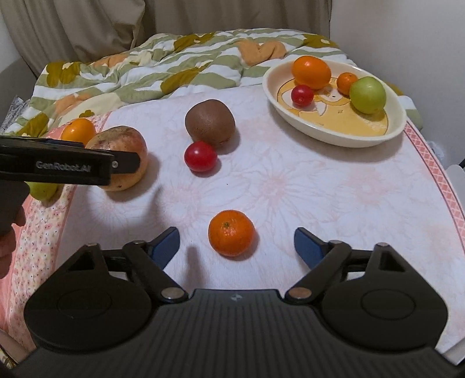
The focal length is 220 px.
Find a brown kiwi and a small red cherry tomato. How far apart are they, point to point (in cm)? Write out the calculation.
Brown kiwi: at (210, 124), depth ≈ 22.0 cm
Small red cherry tomato: at (200, 156), depth ≈ 20.9 cm
Offset in the image plane ≈ 3.7 cm
Depth offset = 22.0 − 20.9 = 1.1 cm
Distance = √(offset in the image plane² + depth offset²) = √(3.7² + 1.1²) = 3.9 cm
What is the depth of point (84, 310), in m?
0.041
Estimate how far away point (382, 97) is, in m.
0.218
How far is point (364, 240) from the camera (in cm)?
16.3
